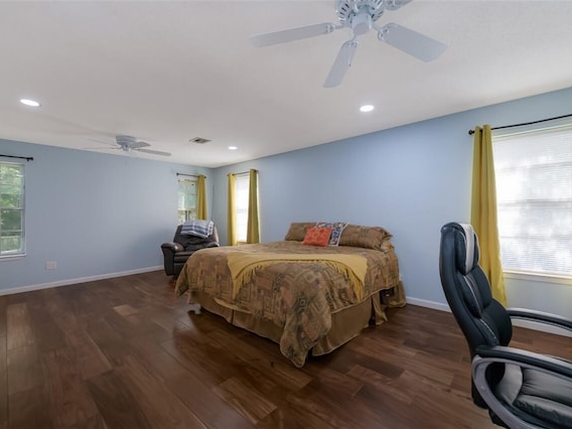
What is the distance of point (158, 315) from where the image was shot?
2.96 m

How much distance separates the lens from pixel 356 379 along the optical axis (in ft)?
5.98

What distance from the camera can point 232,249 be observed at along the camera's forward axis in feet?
10.7

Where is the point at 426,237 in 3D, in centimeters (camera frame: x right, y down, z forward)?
(178, 29, 326)

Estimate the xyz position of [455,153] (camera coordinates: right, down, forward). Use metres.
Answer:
(2.02, -0.73, 3.07)

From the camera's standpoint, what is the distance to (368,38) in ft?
5.71

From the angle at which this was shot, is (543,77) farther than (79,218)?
No

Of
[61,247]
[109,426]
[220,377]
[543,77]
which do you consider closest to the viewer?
[109,426]

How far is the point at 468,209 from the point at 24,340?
4.74 metres

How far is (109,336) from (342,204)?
332 cm

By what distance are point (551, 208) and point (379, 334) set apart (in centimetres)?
214

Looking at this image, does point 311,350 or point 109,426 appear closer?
point 109,426

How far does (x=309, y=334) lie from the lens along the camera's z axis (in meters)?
1.91

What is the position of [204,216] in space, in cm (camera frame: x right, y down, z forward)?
(-195, 4, 613)

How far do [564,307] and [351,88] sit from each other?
2.94 m

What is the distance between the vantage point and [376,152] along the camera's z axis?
3.70m

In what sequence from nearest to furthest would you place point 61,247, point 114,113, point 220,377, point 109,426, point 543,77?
1. point 109,426
2. point 220,377
3. point 543,77
4. point 114,113
5. point 61,247

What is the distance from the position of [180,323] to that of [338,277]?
70.2 inches

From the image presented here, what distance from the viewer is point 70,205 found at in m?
4.38

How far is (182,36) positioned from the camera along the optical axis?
1693 mm

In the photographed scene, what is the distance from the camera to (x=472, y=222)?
2826 millimetres

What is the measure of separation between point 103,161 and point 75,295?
2.42 metres
